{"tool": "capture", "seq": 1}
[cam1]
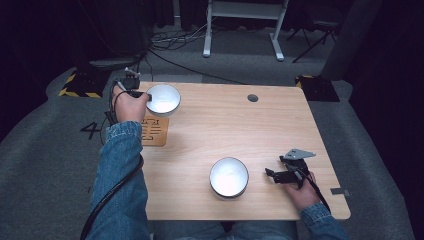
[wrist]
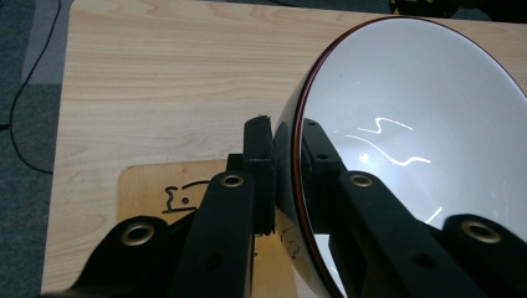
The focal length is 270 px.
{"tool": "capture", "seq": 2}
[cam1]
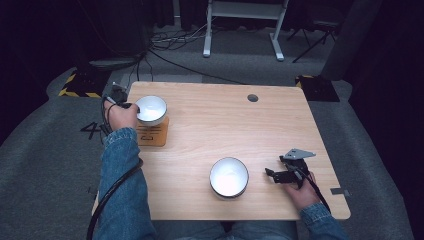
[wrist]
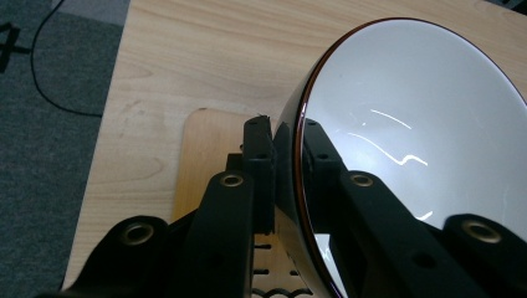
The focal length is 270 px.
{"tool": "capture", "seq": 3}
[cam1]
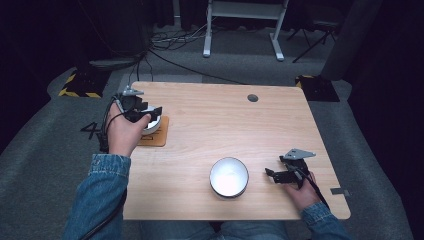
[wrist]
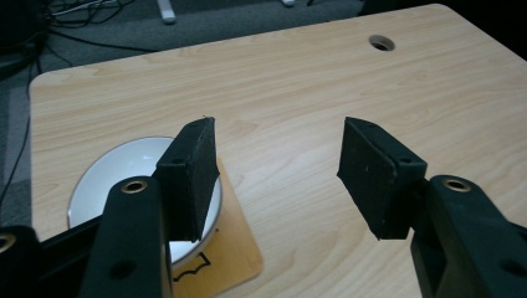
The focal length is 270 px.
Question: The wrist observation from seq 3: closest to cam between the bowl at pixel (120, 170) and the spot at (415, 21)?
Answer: the bowl at pixel (120, 170)

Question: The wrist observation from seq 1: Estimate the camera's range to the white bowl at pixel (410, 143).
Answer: 17 centimetres

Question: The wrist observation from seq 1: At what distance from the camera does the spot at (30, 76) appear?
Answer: 90 centimetres

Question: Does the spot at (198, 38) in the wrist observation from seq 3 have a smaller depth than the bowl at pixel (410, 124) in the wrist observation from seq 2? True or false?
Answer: false

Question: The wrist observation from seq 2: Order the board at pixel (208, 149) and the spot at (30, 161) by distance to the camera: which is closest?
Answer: the board at pixel (208, 149)

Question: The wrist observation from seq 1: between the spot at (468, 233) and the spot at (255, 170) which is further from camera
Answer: the spot at (255, 170)

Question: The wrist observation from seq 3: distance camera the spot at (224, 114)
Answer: 36 centimetres

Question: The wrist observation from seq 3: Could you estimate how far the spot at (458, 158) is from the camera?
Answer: 36 centimetres

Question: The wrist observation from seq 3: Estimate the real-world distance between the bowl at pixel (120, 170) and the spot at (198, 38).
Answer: 143 centimetres

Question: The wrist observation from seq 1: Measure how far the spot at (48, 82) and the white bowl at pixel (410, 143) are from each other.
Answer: 112 centimetres

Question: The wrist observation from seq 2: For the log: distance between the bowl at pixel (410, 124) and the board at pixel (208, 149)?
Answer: 13 centimetres

